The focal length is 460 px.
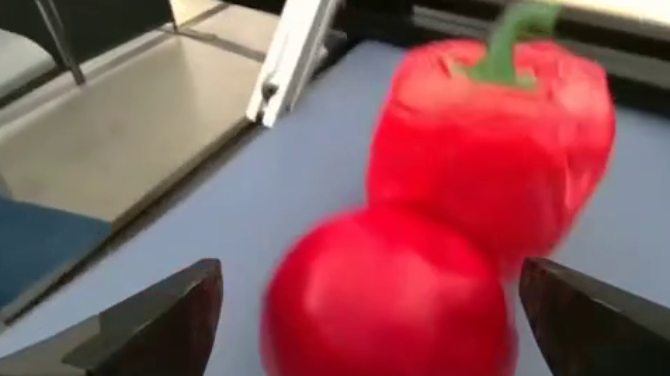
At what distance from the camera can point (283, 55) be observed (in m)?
0.241

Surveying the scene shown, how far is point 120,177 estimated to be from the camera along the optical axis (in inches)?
55.39

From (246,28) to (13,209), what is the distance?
1933mm

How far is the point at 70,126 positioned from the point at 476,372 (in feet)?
5.989

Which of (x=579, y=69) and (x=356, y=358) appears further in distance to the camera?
(x=579, y=69)

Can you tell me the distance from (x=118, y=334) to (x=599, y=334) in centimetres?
8.0

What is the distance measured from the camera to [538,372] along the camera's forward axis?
0.140 meters

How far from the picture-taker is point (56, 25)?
67.65 inches

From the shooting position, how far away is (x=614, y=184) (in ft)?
0.651

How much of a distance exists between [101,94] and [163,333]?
76.85 inches

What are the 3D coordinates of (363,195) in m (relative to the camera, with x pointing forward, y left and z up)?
(0.198, -0.012, -0.003)

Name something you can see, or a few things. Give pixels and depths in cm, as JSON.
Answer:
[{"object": "round red fruit", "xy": [388, 321], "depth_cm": 9.3}, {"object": "pepper", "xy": [502, 139], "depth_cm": 11.4}]

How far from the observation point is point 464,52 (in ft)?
0.436

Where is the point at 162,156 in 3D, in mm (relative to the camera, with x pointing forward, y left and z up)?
(1481, 566, 103)

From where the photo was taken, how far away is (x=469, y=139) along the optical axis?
116mm

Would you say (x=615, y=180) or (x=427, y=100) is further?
(x=615, y=180)

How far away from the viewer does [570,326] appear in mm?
87

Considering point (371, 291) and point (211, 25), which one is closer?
point (371, 291)
